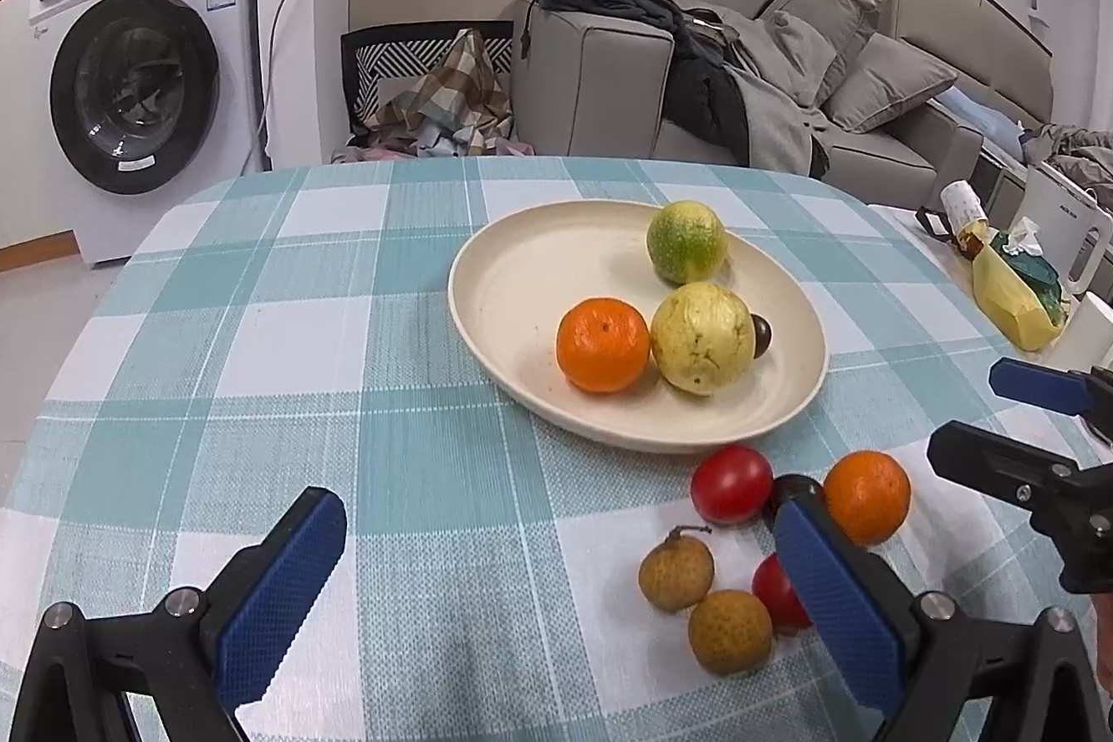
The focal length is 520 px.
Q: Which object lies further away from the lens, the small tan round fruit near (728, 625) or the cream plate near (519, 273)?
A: cream plate
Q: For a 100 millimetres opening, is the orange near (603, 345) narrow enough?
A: yep
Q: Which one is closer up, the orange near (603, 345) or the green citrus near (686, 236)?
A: orange
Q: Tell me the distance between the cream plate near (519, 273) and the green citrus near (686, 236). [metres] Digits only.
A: 0.096
